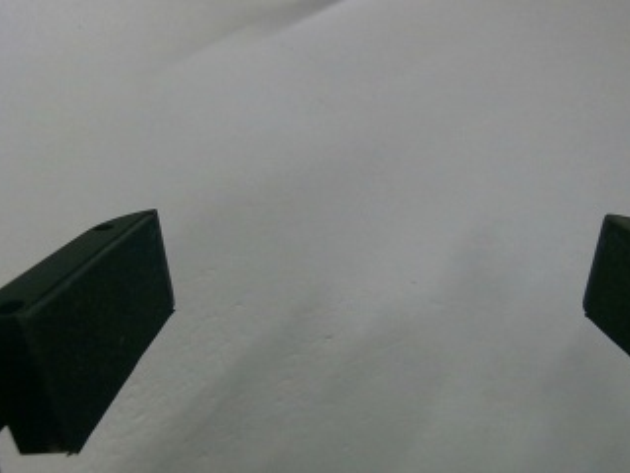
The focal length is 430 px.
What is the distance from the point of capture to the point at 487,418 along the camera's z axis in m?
0.12

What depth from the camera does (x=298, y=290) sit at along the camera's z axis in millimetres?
142

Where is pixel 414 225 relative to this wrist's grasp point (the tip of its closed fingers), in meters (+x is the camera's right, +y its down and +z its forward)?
(0.017, -0.006, 0.040)

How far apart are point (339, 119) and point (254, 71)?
0.164 ft

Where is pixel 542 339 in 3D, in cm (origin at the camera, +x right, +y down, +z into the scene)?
(7.0, 3.2, 12.6)

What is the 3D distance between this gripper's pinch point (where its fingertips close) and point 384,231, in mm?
41

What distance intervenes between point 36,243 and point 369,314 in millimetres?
120

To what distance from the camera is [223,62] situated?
20.5cm

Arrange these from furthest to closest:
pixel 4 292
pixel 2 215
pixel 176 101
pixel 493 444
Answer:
1. pixel 176 101
2. pixel 2 215
3. pixel 493 444
4. pixel 4 292

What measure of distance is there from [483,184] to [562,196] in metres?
0.03

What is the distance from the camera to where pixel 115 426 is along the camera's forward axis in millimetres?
124

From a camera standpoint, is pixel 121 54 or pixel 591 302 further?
pixel 121 54

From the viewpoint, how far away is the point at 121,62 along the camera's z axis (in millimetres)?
210

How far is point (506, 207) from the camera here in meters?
0.15

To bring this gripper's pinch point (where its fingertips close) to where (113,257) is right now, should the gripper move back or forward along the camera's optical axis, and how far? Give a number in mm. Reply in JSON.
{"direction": "back", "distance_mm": 34}

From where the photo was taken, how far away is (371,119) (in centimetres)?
17.9

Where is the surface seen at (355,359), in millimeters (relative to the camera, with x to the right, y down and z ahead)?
(12, 37, 129)

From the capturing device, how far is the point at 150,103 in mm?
193

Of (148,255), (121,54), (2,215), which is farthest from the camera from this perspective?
(121,54)

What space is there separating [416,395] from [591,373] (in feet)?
0.17

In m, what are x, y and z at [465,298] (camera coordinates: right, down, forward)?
(0.049, 0.020, 0.135)

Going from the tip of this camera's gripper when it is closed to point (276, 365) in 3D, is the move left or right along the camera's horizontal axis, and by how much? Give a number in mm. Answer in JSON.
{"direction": "left", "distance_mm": 30}

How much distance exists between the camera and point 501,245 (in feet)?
0.47

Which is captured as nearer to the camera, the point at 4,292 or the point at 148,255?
the point at 4,292

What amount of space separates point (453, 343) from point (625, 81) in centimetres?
15.2

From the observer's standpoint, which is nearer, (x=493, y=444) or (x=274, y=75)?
(x=493, y=444)

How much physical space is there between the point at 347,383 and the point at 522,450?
0.05 metres
